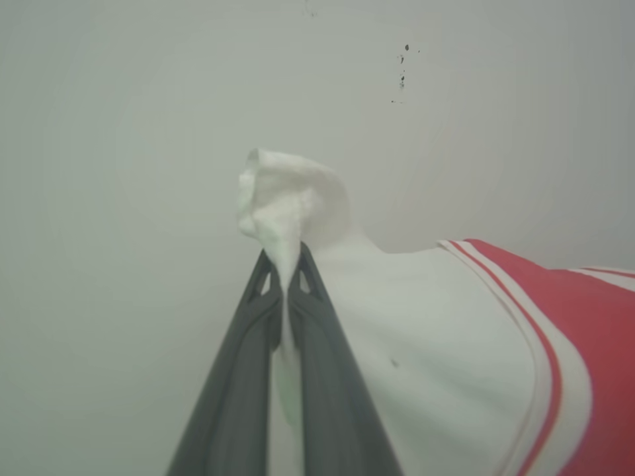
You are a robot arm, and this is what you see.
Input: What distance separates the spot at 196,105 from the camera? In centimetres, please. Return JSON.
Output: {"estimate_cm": 37.0}
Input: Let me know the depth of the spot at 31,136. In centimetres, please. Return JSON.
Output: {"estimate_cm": 33.4}
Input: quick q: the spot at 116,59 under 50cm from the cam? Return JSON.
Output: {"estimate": true}
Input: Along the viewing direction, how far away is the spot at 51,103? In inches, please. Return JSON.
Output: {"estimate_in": 13.1}
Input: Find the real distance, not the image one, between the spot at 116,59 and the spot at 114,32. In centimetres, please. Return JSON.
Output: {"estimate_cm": 2.9}
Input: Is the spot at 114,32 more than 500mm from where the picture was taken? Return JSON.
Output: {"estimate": false}
